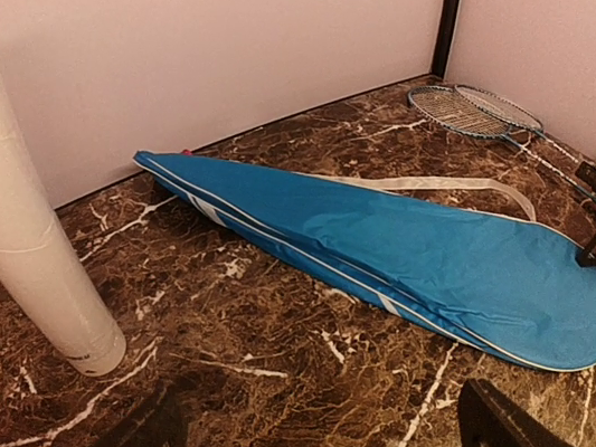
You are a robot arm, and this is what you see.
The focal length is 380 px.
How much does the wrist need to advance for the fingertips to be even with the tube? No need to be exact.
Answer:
About 0.10 metres, forward only.
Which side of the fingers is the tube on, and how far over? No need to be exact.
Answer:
0.19 metres to the left or so.
